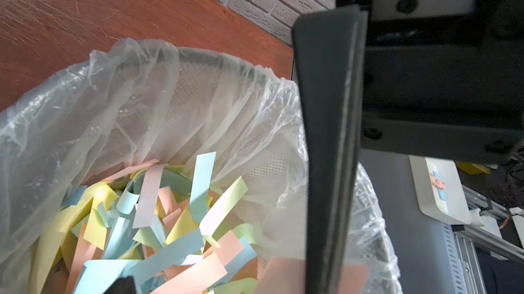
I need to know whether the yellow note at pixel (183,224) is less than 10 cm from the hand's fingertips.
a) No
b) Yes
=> a
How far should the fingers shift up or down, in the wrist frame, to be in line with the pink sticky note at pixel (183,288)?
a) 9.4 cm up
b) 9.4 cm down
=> b
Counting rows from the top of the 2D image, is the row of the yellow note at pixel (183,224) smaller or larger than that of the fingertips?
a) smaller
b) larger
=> a
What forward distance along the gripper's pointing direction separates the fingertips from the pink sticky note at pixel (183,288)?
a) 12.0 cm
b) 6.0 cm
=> b
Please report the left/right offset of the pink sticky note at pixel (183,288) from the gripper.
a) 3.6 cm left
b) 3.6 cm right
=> a
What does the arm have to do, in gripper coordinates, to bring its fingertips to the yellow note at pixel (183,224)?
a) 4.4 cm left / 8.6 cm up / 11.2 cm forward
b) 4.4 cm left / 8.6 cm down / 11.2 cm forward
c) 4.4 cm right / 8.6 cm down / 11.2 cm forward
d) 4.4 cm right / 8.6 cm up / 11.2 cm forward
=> b
